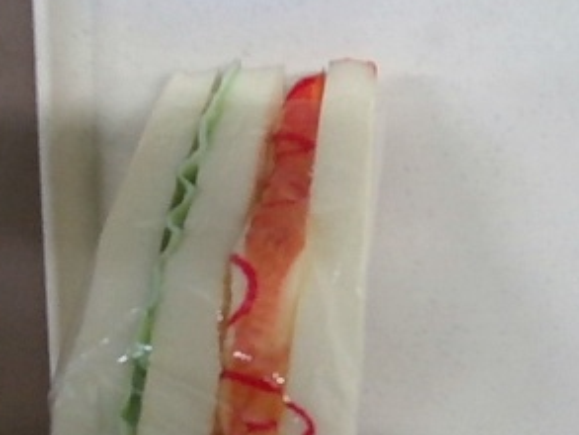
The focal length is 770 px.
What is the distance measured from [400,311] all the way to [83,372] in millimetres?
101

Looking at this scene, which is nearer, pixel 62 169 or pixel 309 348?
pixel 309 348

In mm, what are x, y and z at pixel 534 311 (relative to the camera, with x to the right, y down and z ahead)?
(65, 25, 203)

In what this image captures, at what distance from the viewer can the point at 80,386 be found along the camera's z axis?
0.127 m

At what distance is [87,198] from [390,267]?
0.082m

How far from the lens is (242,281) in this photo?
134mm

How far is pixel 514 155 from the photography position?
196mm

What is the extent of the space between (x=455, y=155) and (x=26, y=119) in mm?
112

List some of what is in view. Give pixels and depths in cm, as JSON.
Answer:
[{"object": "sandwich", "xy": [216, 370], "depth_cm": 12.4}]

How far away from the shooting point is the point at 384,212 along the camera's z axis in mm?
201

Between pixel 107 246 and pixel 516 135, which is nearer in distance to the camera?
pixel 107 246

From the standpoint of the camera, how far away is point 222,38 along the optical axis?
0.641 feet

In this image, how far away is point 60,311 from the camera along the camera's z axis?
0.205 metres

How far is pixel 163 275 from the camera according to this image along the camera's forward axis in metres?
0.137

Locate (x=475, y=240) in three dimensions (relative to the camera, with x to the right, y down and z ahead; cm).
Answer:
(4.8, 0.6, 20.1)

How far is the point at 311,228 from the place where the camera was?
0.143 metres

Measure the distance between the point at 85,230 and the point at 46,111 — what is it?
3.2 centimetres
